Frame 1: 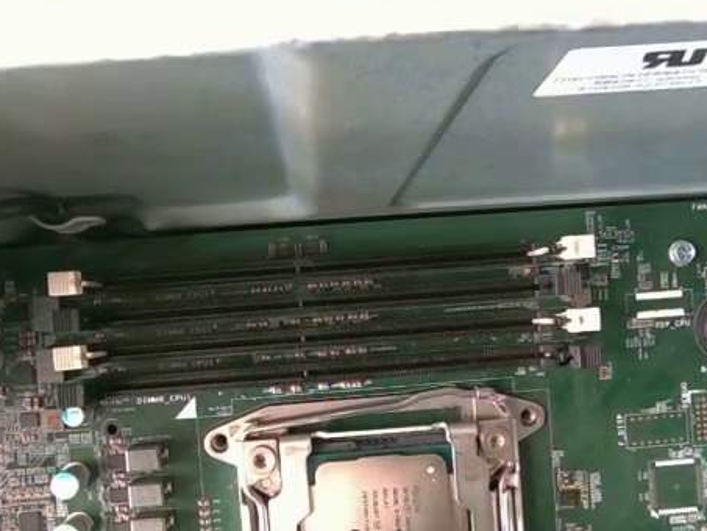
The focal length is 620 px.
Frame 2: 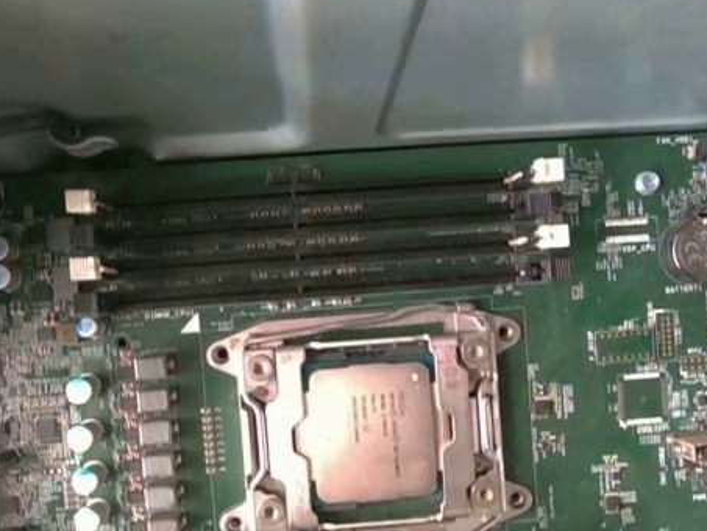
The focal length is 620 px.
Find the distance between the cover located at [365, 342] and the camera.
19.5 cm

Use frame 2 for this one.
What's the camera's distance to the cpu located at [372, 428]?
19.2 cm

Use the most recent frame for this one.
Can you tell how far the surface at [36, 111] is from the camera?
16.3 cm

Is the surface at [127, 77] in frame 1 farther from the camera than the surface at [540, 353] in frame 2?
No

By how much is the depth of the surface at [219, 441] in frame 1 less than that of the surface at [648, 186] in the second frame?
2.9 cm

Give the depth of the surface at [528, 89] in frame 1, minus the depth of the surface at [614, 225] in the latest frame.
-12.1 cm

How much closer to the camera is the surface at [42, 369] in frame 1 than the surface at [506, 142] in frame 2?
3.3 cm

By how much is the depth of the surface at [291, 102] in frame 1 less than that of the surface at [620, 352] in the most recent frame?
11.5 cm

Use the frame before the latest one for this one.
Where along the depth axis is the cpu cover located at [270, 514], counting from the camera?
17.5 cm

